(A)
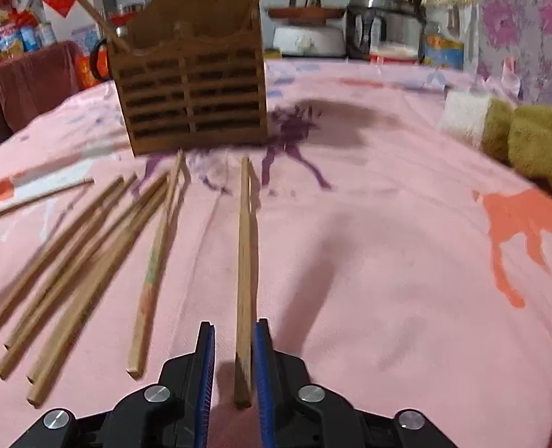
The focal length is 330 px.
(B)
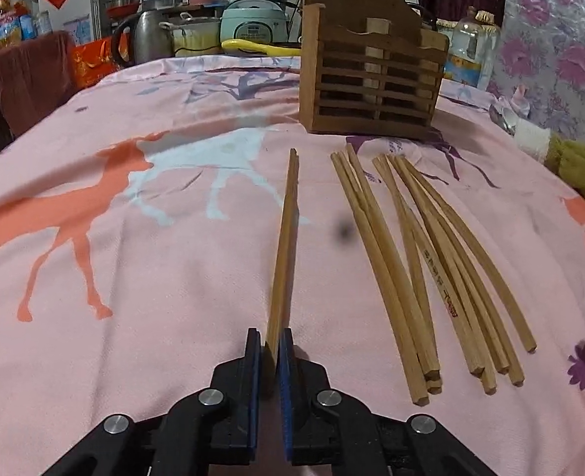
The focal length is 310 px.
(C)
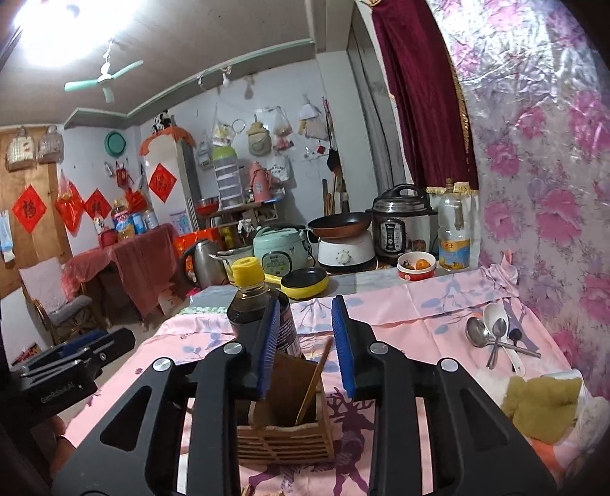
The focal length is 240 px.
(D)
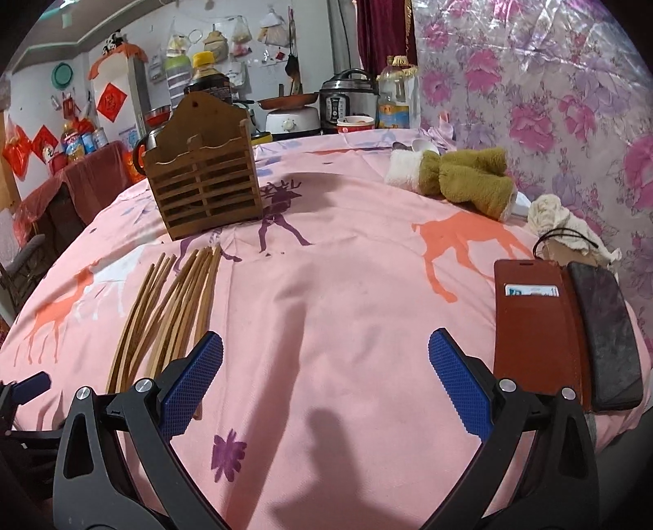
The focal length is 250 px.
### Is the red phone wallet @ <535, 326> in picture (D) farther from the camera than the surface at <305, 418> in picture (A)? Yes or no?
Yes

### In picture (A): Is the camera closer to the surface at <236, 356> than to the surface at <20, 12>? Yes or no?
Yes

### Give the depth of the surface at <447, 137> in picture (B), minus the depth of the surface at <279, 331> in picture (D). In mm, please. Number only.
169

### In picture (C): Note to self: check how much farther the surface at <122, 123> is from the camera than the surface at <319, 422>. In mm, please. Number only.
1852

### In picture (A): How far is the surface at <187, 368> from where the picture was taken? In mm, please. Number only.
87

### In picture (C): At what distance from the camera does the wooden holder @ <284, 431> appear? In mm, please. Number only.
183

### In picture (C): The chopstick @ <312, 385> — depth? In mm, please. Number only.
223

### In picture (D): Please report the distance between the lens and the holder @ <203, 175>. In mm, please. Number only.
282

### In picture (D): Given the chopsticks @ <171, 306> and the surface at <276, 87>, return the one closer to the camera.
chopsticks @ <171, 306>

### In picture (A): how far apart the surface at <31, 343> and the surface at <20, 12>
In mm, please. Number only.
3303

